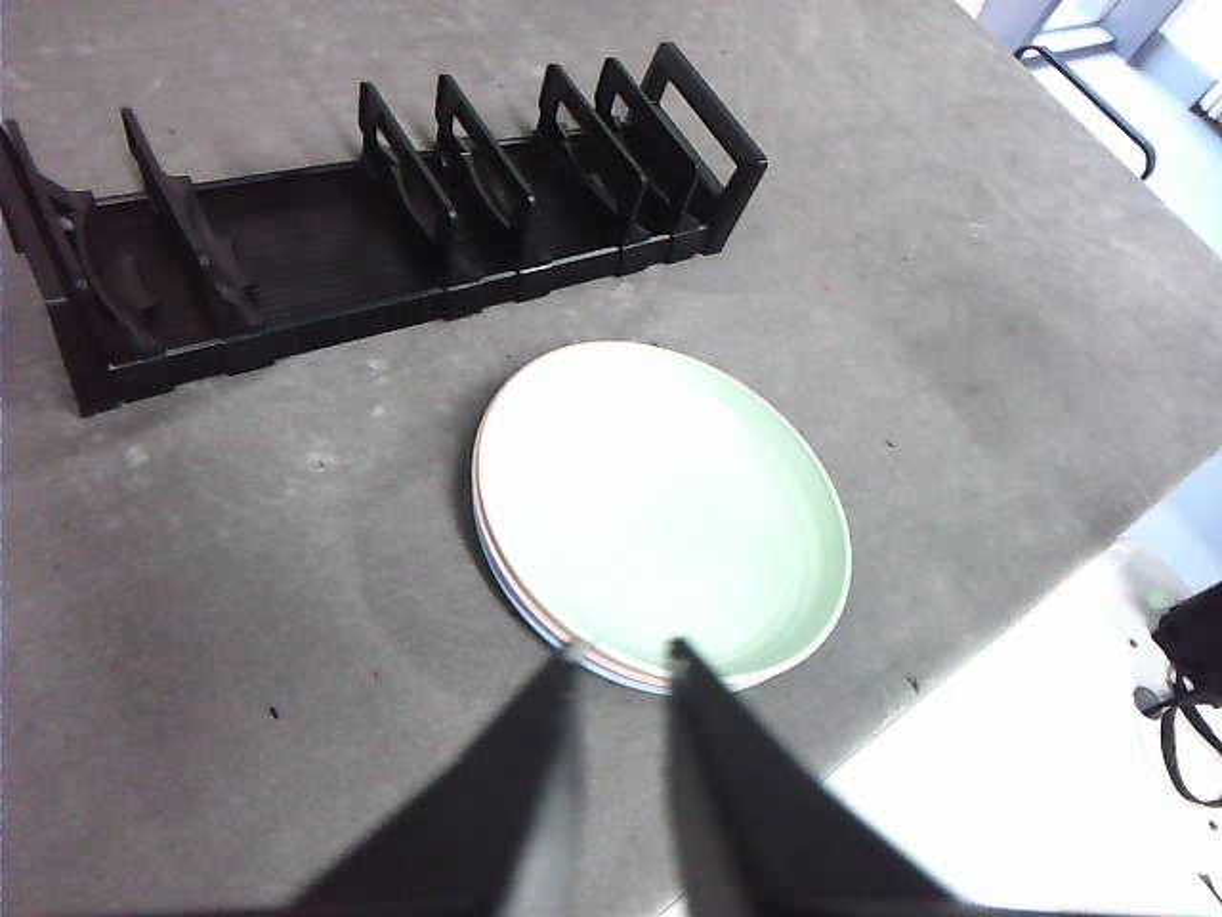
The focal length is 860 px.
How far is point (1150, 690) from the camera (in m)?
0.523
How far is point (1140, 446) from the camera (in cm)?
64.8
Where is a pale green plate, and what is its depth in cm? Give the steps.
Location: (655, 507)
Endpoints: (489, 405), (827, 635)
Size in the image = √((827 - 489)² + (635 - 405)²) = 409 px
Real size ≈ 20.5 cm
Distance = focal length · real size / size in the image = 860 · 20.5 / 409 = 43.1 cm
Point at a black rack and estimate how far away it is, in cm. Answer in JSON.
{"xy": [180, 281], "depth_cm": 44.9}
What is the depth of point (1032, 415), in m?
0.626
